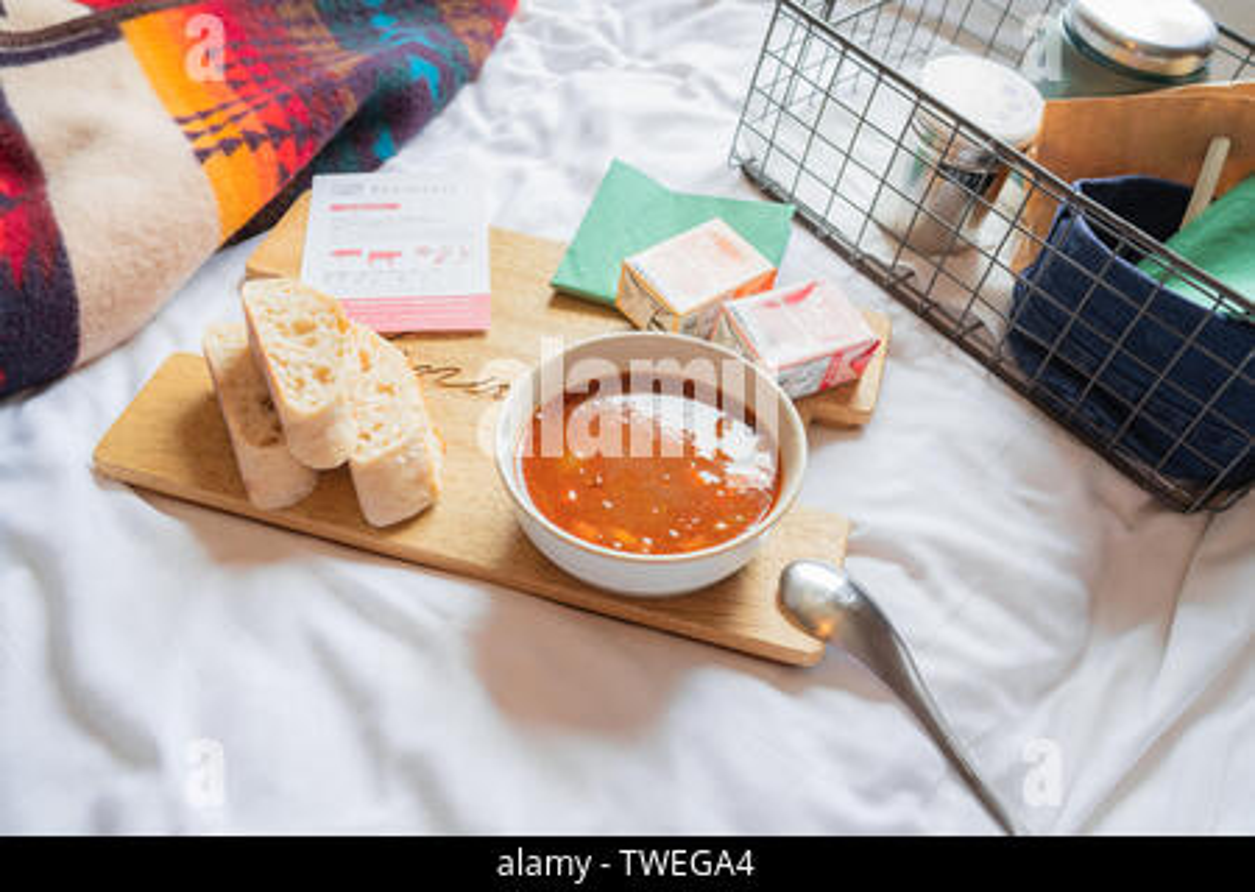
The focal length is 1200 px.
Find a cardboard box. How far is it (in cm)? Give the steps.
Location: (799, 335)
Endpoints: (720, 319), (874, 352)
Size in pixels = √((874 − 720)² + (352 − 319)²) = 157 px
True size ≈ 7.6 cm
Distance from the camera = focal length × true size ÷ size in pixels = 1200 × 7.6 ÷ 157 = 58.1 cm
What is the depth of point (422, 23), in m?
0.781
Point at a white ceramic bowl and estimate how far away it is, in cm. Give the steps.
Location: (620, 360)
Endpoints: (497, 461), (804, 461)
Size in pixels = 804 − 497 = 307 px
True size ≈ 13.3 cm
Distance from the camera = focal length × true size ÷ size in pixels = 1200 × 13.3 ÷ 307 = 52.0 cm
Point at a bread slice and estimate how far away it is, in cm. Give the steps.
Location: (391, 436)
Endpoints: (375, 333), (402, 519)
Size in pixels = √((402 − 375)² + (519 − 333)²) = 188 px
True size ≈ 8.3 cm
Distance from the camera = focal length × true size ÷ size in pixels = 1200 × 8.3 ÷ 188 = 53.0 cm
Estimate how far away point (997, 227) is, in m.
0.691
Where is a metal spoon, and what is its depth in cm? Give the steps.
Location: (879, 656)
Endpoints: (796, 561), (1019, 832)
Size in pixels = √((1019 − 796)² + (832 − 561)²) = 351 px
True size ≈ 15.2 cm
Distance from the camera = focal length × true size ÷ size in pixels = 1200 × 15.2 ÷ 351 = 52.0 cm
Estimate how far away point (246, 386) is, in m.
0.547
